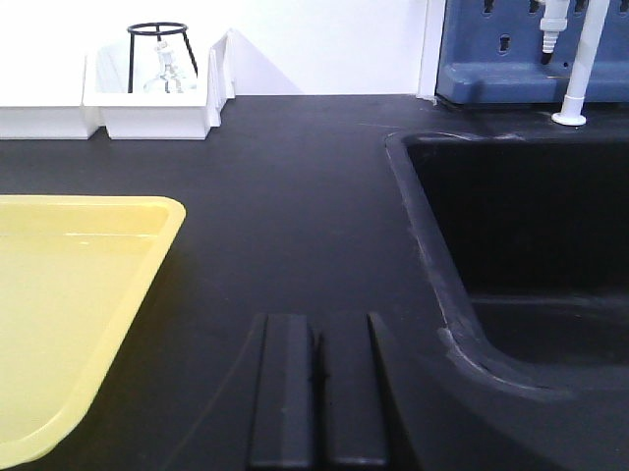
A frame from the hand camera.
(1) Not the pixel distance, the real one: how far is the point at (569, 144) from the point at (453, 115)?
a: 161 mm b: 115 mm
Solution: a: 161 mm
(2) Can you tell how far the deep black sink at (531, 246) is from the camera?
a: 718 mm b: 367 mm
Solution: a: 718 mm
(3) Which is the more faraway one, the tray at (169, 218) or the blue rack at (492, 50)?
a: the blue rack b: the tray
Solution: a: the blue rack
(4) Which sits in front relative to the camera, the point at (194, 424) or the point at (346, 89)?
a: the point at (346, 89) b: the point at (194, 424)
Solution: b: the point at (194, 424)
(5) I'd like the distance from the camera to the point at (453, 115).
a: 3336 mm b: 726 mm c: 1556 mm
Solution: b: 726 mm
